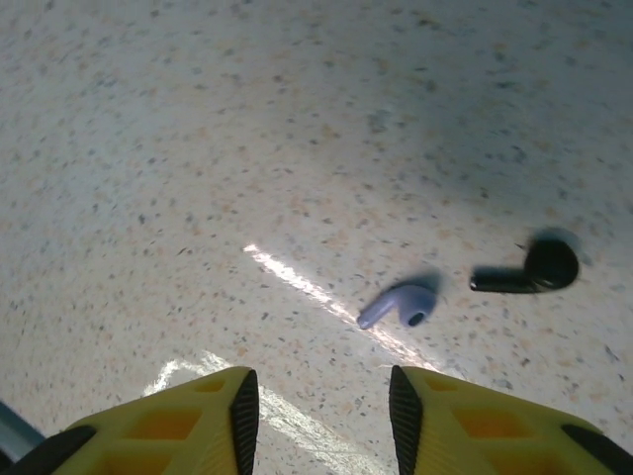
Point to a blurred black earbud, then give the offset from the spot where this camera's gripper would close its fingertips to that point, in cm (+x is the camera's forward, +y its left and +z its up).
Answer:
(529, 271), offset (2.9, -6.6, 2.5)

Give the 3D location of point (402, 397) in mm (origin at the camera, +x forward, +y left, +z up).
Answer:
(82, -18, -33)

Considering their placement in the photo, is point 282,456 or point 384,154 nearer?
point 384,154

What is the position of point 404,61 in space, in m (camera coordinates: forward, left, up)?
(0.125, -0.028, 0.058)

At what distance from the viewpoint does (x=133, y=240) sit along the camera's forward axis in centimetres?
18.5

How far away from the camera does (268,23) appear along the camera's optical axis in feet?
0.446

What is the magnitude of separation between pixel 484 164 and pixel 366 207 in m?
0.042

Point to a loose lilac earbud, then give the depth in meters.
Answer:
[401,305], 0.138 meters

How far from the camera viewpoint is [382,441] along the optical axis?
170mm

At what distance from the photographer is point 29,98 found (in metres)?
0.182

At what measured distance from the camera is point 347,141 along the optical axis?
138mm

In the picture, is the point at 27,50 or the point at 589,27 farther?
the point at 27,50

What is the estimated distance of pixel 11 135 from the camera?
19.2 centimetres

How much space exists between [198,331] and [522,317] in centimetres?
14.1

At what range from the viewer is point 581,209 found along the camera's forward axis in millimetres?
120

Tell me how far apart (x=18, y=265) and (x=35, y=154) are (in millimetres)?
71

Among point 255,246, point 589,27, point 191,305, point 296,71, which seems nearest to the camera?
point 589,27

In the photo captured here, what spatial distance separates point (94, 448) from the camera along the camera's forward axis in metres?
0.057
